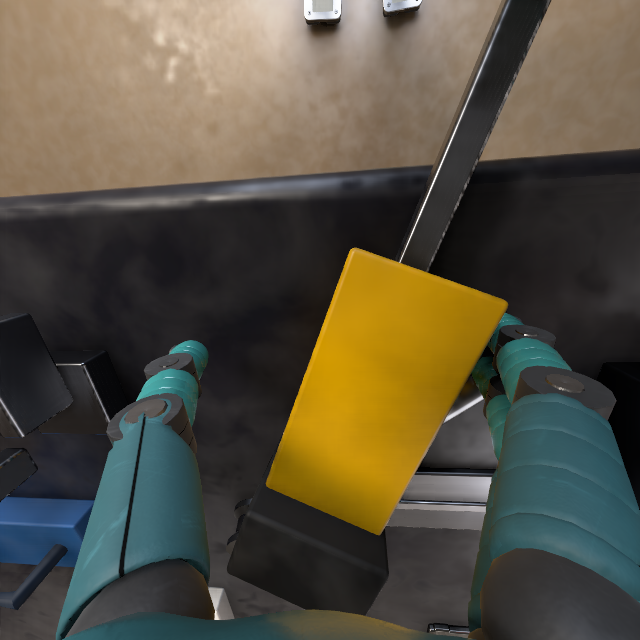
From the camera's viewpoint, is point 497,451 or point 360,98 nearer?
point 497,451

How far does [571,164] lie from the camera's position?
0.370 ft

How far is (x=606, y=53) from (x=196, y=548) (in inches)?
49.14

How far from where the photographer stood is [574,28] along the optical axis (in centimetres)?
65.7

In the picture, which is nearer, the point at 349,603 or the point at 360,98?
the point at 349,603

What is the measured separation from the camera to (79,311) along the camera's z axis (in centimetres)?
15.5

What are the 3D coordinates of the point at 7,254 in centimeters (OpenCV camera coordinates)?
(-17.8, -3.7, 14.4)

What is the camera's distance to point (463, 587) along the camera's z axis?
0.232 metres

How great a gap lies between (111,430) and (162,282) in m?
0.095

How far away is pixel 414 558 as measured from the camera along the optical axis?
0.726 feet

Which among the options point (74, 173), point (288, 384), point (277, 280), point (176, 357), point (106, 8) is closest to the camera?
point (176, 357)

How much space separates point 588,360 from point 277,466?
177mm

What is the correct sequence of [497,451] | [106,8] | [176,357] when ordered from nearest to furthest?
[497,451] → [176,357] → [106,8]

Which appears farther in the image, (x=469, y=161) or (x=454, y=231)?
(x=454, y=231)

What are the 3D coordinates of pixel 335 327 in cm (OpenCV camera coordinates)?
(0.5, 0.3, 8.7)

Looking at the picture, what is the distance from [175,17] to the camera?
706 millimetres

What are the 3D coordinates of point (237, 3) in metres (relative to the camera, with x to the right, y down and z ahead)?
(-0.224, -0.858, 0.686)

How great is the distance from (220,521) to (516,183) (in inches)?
12.41

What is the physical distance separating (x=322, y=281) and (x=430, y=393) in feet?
0.254

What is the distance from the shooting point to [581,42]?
66.6 cm

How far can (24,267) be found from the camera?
14.7 centimetres

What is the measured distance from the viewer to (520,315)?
136mm

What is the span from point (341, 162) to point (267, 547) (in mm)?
924
